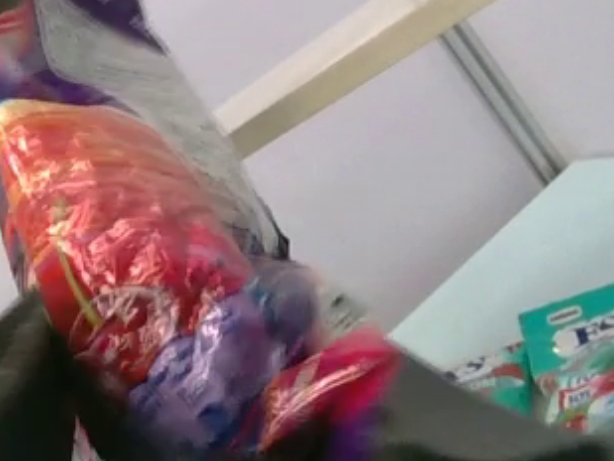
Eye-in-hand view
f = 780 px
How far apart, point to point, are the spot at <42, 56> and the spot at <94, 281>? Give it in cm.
4.3 cm
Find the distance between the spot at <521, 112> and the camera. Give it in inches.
40.4 in
